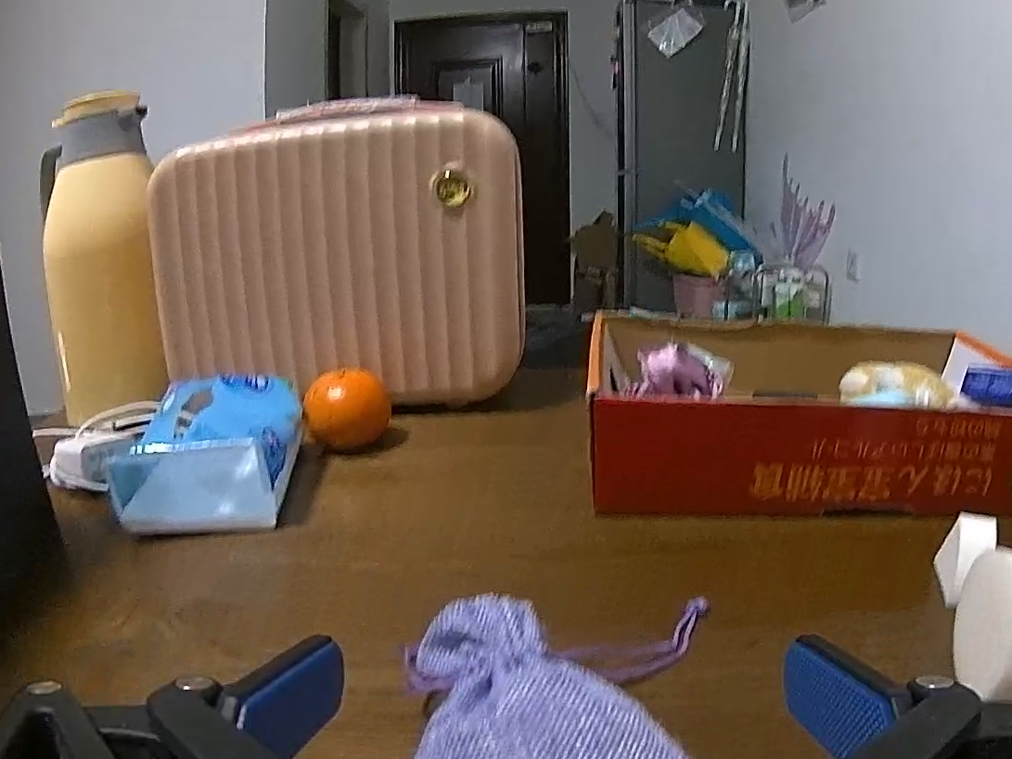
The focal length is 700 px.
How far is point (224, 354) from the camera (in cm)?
50.9
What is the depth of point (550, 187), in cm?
450.8
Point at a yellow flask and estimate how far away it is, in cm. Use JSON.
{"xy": [102, 261], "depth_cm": 48.1}
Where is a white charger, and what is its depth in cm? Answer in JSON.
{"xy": [79, 456], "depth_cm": 39.7}
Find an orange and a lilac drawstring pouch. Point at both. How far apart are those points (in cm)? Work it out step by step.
Orange: pixel (348, 409), depth ≈ 46.0 cm
Lilac drawstring pouch: pixel (543, 734), depth ≈ 18.2 cm
Gap across the image ≈ 18.3 cm
Depth gap = 46.0 - 18.2 = 27.8 cm
Distance = √(gap across the image² + depth gap²) = √(18.3² + 27.8²) = 33.3 cm
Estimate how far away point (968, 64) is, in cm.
110.0
